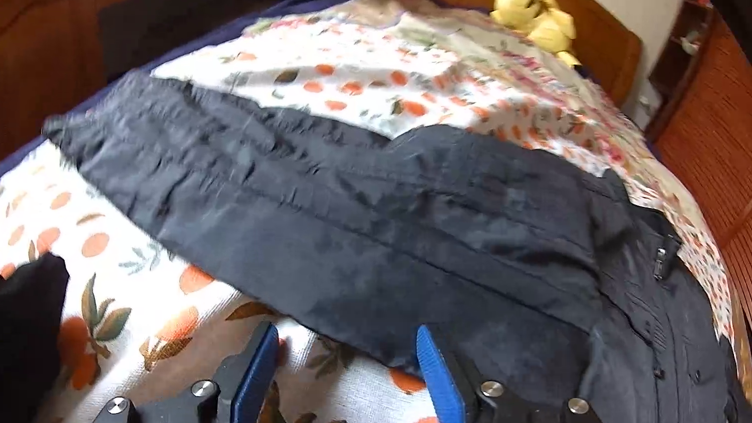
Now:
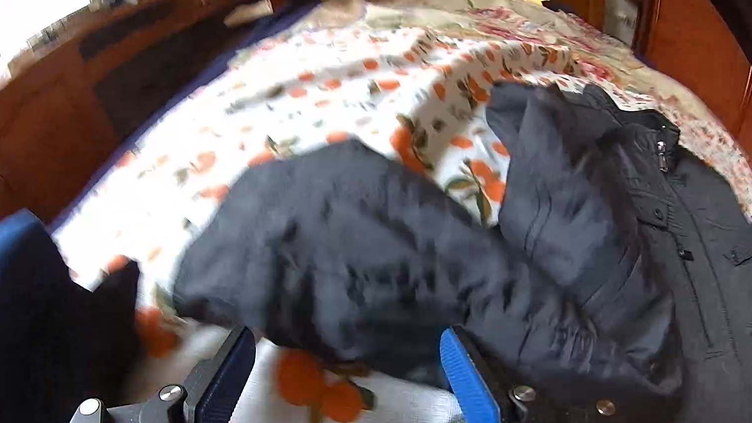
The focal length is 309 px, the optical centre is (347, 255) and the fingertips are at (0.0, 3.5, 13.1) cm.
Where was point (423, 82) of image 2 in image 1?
[457, 119]
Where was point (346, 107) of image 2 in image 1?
[361, 119]
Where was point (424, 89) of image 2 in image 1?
[456, 127]
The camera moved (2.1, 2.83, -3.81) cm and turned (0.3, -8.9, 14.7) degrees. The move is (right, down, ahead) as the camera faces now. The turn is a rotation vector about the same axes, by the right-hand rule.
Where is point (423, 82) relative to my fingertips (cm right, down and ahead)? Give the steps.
In image 1: (457, 119)
Lens distortion: noticeable, but triangulation still works here
With the camera's turn undone = (457, 119) rotated by (-0.3, 8.9, -14.7) degrees = (472, 81)
Shift in x = 472 - 423 = 49 px
Pixels from centre = 472 - 347 = 125 px
Depth = (focal length * move right - pixels from centre * move ahead) / shift = (309 * 2.1 - 125 * (-3.81)) / 49 = (648.9 - (-476.25)) / 49 = 1125.15 / 49 = 23.0 cm
Right of the camera: about 6.6 cm
Down from the camera: about -15.0 cm
From the fingertips = (right, down, depth) - fingertips = (6.6, -15.0, 23.0) - (0.0, 3.5, 13.1) = (6.6, -18.5, 9.9) cm
Would closing now pinch that exact spot? no
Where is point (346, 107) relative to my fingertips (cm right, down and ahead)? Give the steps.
In image 1: (361, 119)
Lens distortion: small
With the camera's turn undone = (361, 119) rotated by (-0.3, 8.9, -14.7) degrees = (374, 114)
Shift in x = 374 - 346 = 28 px
Pixels from centre = 374 - 347 = 27 px
Depth = (focal length * move right - pixels from centre * move ahead) / shift = (309 * 2.1 - 27 * (-3.81)) / 28 = (648.9 - (-102.87)) / 28 = 751.77 / 28 = 26.8 cm
Right of the camera: about -0.1 cm
Down from the camera: about -13.9 cm
From the fingertips = (right, down, depth) - fingertips = (-0.1, -13.9, 26.8) - (0.0, 3.5, 13.1) = (-0.1, -17.4, 13.7) cm
Would closing now pinch that exact spot? no
